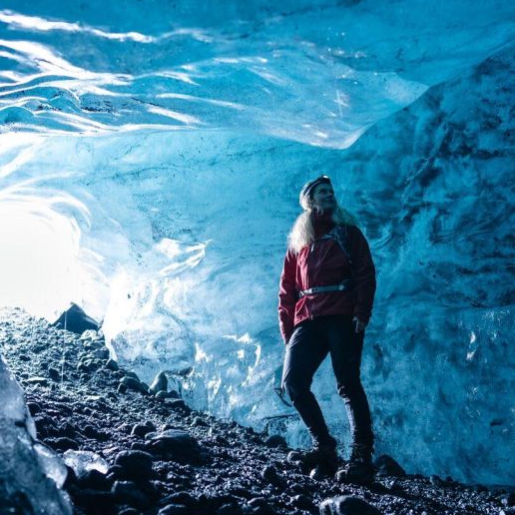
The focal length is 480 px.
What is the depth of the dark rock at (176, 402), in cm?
486.3
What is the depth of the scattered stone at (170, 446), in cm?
290.4
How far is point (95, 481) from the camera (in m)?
2.139
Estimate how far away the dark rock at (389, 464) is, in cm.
381.4
